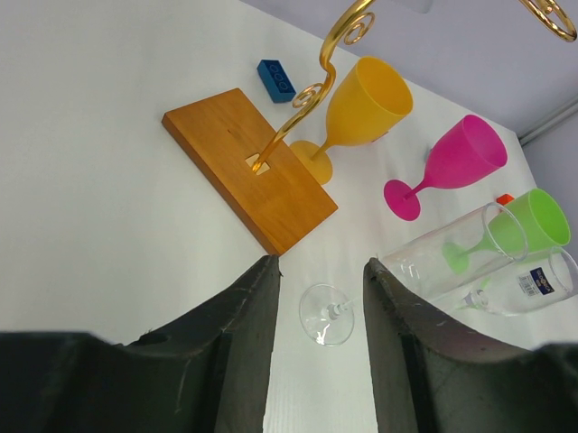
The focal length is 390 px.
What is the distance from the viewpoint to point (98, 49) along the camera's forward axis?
0.478 metres

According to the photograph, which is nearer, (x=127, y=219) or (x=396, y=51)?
(x=127, y=219)

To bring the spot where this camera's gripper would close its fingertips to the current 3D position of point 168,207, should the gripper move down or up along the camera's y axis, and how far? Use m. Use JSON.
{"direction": "up", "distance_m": 0.028}

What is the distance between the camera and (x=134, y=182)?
0.422m

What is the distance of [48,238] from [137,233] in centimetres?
7.4

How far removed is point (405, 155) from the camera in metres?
0.679

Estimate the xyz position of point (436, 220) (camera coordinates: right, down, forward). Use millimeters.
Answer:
(249, 7, 639)

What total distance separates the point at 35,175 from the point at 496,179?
80.1cm

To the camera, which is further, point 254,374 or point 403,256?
point 403,256

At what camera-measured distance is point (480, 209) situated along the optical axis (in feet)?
0.885

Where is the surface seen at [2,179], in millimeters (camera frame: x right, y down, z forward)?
(-256, -34, 366)

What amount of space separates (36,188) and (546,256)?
48.1 cm

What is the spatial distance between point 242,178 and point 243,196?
0.082 ft

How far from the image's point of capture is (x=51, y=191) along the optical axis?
38.0 centimetres

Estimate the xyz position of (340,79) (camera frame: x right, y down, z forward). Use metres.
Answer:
(0.092, -0.245, 0.692)

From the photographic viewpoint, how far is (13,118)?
39.5 cm

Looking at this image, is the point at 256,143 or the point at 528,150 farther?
the point at 528,150

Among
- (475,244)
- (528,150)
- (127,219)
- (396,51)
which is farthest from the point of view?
(528,150)

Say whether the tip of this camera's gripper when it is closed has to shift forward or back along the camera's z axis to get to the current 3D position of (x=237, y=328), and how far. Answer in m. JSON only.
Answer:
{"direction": "back", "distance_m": 0.068}

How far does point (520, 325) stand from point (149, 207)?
0.599m

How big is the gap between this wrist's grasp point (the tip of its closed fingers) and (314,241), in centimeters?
35.1

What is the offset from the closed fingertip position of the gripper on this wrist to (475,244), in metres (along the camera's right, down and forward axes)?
(0.122, 0.001, 0.121)

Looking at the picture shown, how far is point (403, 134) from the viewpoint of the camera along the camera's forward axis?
2.320 ft

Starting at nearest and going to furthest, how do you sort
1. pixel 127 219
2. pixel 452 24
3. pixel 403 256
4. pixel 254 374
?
pixel 254 374 < pixel 403 256 < pixel 127 219 < pixel 452 24

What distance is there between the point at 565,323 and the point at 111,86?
0.832m

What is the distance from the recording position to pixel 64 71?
0.443 m

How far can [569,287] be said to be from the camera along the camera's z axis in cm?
34.2
